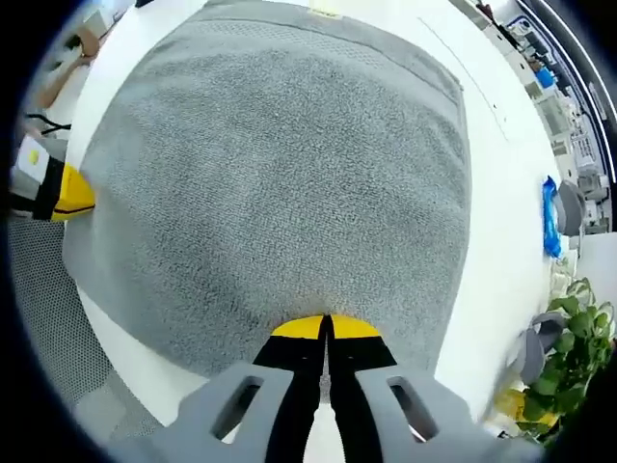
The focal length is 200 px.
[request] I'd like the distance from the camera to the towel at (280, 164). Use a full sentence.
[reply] From where the picture was taken, the towel at (280, 164) is about 11.6cm away.
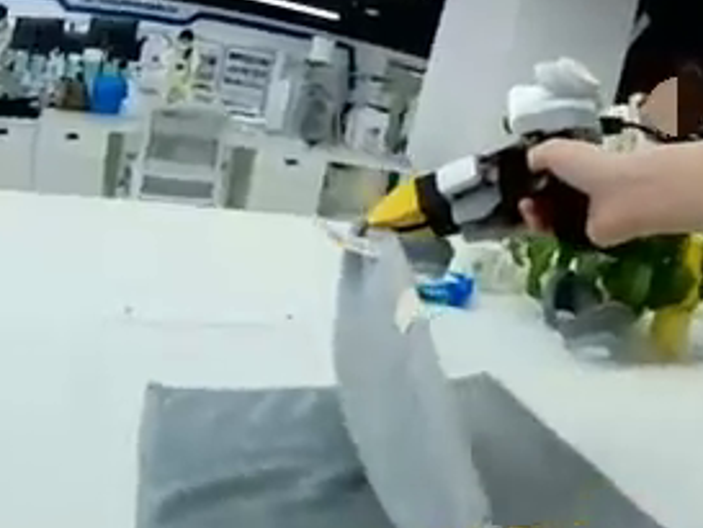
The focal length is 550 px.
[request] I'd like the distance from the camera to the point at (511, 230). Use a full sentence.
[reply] From where the picture was taken, the point at (511, 230) is about 38.8cm away.
